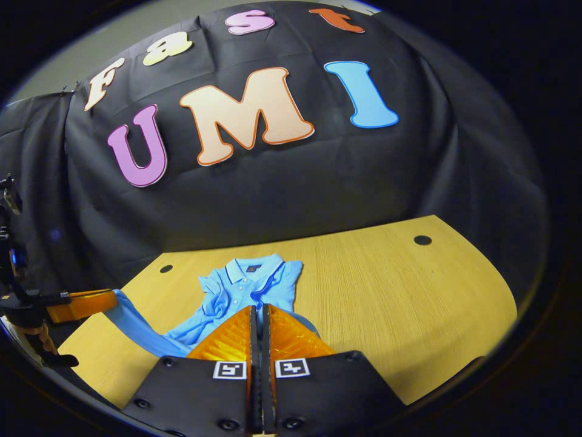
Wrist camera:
the spot at x=230, y=126 observed depth: 49 centimeters
measured depth of the spot at x=202, y=115: 47 centimeters
the spot at x=346, y=216 depth value: 59 centimeters
the spot at x=316, y=212 observed depth: 59 centimeters
Distance (the spot at x=169, y=108, the spot at x=276, y=304): 71 centimeters
